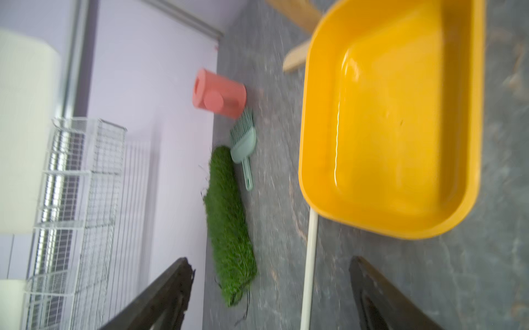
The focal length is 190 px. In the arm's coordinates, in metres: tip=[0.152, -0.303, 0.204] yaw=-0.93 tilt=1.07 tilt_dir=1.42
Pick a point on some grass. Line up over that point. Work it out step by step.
Grass: pixel (235, 266)
Spot straight below the gripper: (398, 232)
Offset right in the image ≈ -0.296 m
Offset up in the image ≈ -0.092 m
Image right, in the arm's axes = (cos(yaw), sin(yaw)) = (cos(-0.93), sin(-0.93)) = (0.598, -0.802)
Image up, in the arm's axes = (-sin(yaw), cos(yaw)) = (0.802, 0.598)
Move = offset right × image right + offset up × image up = -0.296 × (0.598, -0.802) + (-0.092) × (0.802, 0.598) = (-0.251, 0.182) m
Goal = tip + move = (0.152, -0.303) + (-0.251, 0.182) = (-0.099, -0.121) m
Distance to move = √((-0.251)² + 0.182²) = 0.310 m
Lined up before the move (within 0.02 m)? 0.310 ≥ 0.02, so no
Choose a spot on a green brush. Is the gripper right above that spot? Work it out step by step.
Green brush: pixel (243, 134)
Spot straight below the gripper: (398, 232)
Offset right in the image ≈ -0.326 m
Offset up in the image ≈ 0.198 m
Image right, in the arm's axes = (cos(yaw), sin(yaw)) = (cos(-0.93), sin(-0.93)) = (0.598, -0.802)
Image up, in the arm's axes = (-sin(yaw), cos(yaw)) = (0.802, 0.598)
Move = offset right × image right + offset up × image up = -0.326 × (0.598, -0.802) + 0.198 × (0.802, 0.598) = (-0.036, 0.380) m
Goal = tip + move = (0.152, -0.303) + (-0.036, 0.380) = (0.116, 0.077) m
Distance to move = √((-0.036)² + 0.380²) = 0.382 m
Lined up (within 0.02 m)? 0.382 ≥ 0.02, so no
